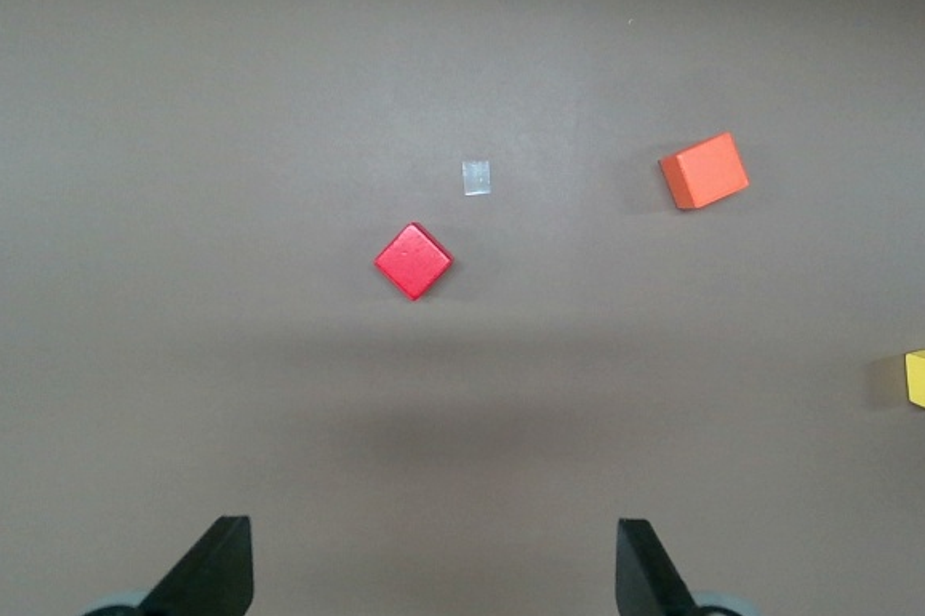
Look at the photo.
Operator: What's the along-axis gap between the gripper tips and the orange cube (mm)? Answer in JSON.
Robot: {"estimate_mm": 371}
Operator: Please say if the orange cube is on the left or right of the tool. Answer in JSON.
Robot: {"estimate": "right"}
Operator: How far does the arm still need to advance before the fingertips are even with the red block at 415,260 (mm)? Answer in JSON.
Robot: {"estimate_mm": 370}
